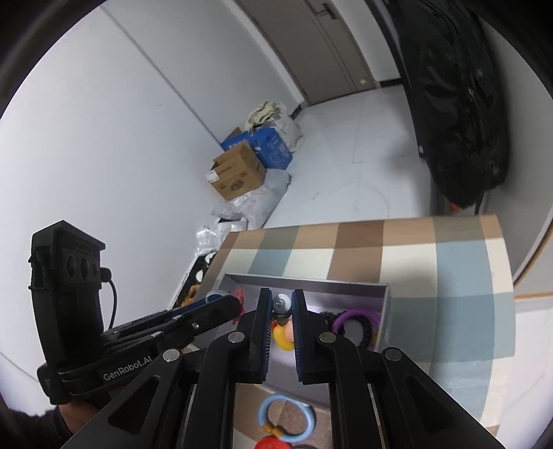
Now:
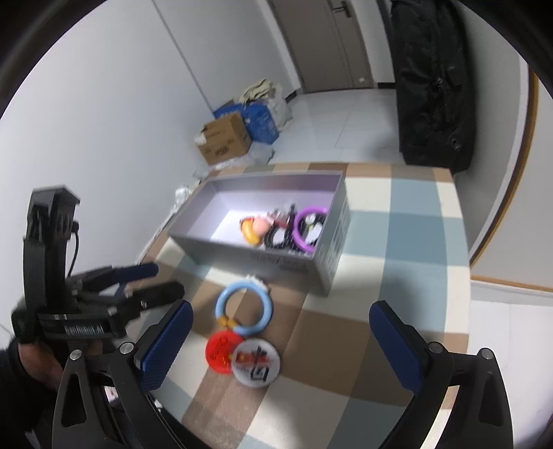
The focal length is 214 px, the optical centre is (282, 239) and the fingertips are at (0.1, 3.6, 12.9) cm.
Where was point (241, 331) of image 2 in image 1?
[287, 439]
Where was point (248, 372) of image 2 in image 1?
out of view
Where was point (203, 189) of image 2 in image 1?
[222, 284]
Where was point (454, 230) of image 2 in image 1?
[505, 308]
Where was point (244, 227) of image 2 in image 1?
[275, 333]
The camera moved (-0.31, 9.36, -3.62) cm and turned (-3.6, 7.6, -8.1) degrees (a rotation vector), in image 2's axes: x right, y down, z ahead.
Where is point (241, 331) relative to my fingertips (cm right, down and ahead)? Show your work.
Match in image 1: (287, 439)
Lens distortion: too large to triangulate
Depth by eye ~ 17.8 cm
Right of the camera ~ -3.8 cm
Down from the camera ~ 8.3 cm
Offset = (right, down, depth) - fingertips = (-3.8, 8.3, 17.8) - (0.1, 3.6, 12.9) = (-3.9, 4.7, 4.9) cm
Between the fingers? no
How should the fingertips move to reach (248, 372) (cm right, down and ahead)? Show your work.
Match in image 1: out of view, so can't triangulate
Depth by eye ~ 15.0 cm
Right of the camera ~ -2.8 cm
Down from the camera ~ 10.9 cm
Offset = (right, down, depth) - fingertips = (-2.8, 10.9, 15.0) - (0.1, 3.6, 12.9) = (-2.9, 7.3, 2.1) cm
Between the fingers? no
